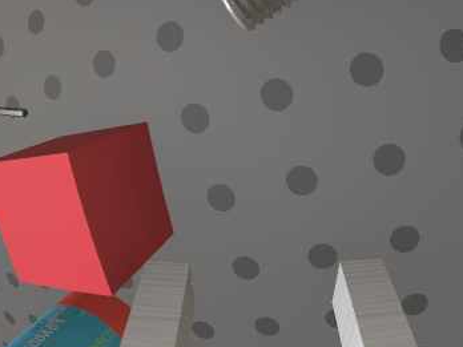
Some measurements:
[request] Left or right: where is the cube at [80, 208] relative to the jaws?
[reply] left
